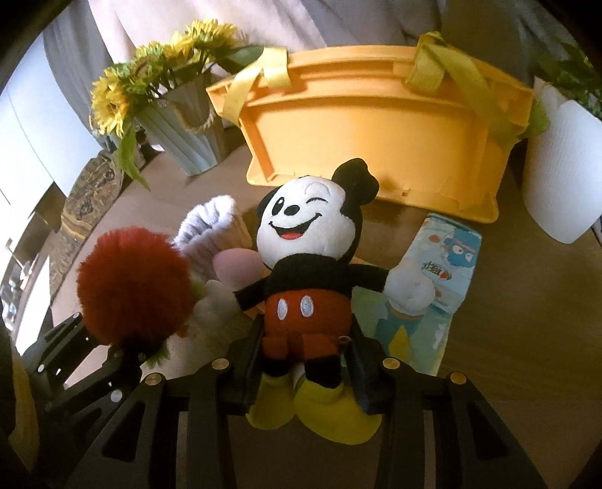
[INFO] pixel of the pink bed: Pink bed not visible
[INFO] mouse plush position in the image: 312,278
